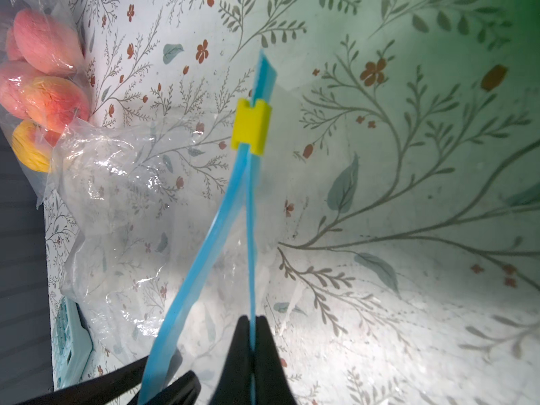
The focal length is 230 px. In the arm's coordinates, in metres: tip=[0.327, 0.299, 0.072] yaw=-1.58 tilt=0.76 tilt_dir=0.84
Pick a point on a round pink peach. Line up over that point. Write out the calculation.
Round pink peach: at (14, 75)
Spot straight below the gripper: (312, 286)
Error right in the picture: about -0.372 m
Error up in the picture: about 0.200 m
Picture right, in the arm's axes = (cos(yaw), sin(yaw)) = (cos(-1.58), sin(-1.58)) = (-0.009, -1.000)
Picture up, in the arm's axes = (-sin(yaw), cos(yaw)) = (1.000, -0.009)
Move = error right * picture right + error up * picture up = -0.372 * (-0.009, -1.000) + 0.200 * (1.000, -0.009) = (0.203, 0.370) m
New position = tip + move = (0.327, 0.299) + (0.203, 0.370) = (0.530, 0.669) m
Distance to move = sqrt(0.203^2 + 0.370^2) = 0.422 m
Lined up before the move (within 0.02 m)? 0.422 >= 0.02, so no
